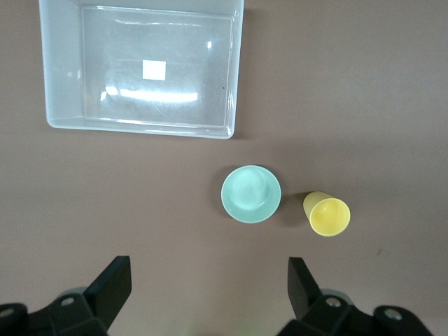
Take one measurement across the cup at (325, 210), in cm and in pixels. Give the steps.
Actual size ≈ 8.0 cm
Opposite edges: (317, 232), (332, 196)
Size in the image = √((332 - 317)² + (232 - 196)²) = 39 px
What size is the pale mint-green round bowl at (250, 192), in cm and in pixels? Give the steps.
Actual size ≈ 12.3 cm
Opposite edges: (221, 194), (281, 194)
Size in the image = 281 - 221 = 60 px
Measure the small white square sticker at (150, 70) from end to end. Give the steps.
Actual size ≈ 4.5 cm
Opposite edges: (143, 70), (165, 70)
Size in the image = 165 - 143 = 22 px
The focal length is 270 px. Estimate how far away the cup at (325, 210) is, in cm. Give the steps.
Depth = focal length × actual size / size in the image = 270 × 8.0 / 39 = 55.4 cm
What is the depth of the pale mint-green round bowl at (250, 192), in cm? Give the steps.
Depth = focal length × actual size / size in the image = 270 × 12.3 / 60 = 55.4 cm
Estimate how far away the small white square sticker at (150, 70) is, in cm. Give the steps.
Depth = focal length × actual size / size in the image = 270 × 4.5 / 22 = 55.2 cm
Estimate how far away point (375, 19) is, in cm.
51.9
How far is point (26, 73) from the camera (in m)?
0.537
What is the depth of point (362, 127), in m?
0.561
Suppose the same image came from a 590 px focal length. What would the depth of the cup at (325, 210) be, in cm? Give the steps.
Depth = focal length × actual size / size in the image = 590 × 8.0 / 39 = 121.0 cm
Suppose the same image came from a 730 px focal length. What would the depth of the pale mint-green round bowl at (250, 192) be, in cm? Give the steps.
Depth = focal length × actual size / size in the image = 730 × 12.3 / 60 = 149.7 cm
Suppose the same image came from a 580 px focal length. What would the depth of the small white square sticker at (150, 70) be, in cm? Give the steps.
Depth = focal length × actual size / size in the image = 580 × 4.5 / 22 = 118.6 cm
